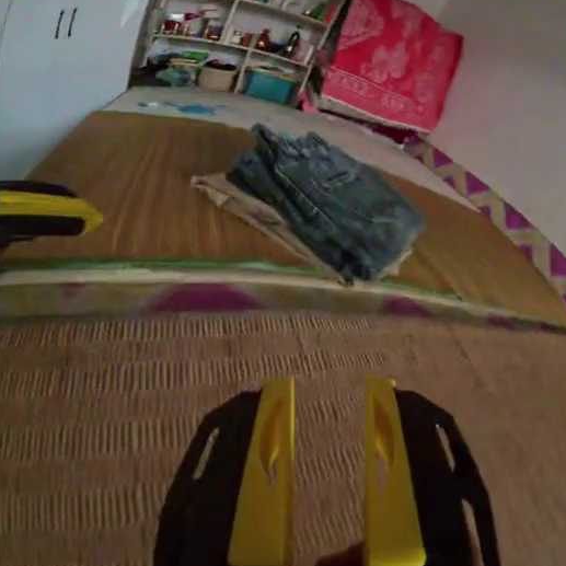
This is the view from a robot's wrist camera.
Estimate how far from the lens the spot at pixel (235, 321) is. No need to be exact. About 0.42 metres
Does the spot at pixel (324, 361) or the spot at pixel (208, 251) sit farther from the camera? The spot at pixel (208, 251)
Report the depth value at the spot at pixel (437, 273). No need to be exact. About 0.75 metres
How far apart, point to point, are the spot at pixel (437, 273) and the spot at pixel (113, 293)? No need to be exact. About 0.71 metres
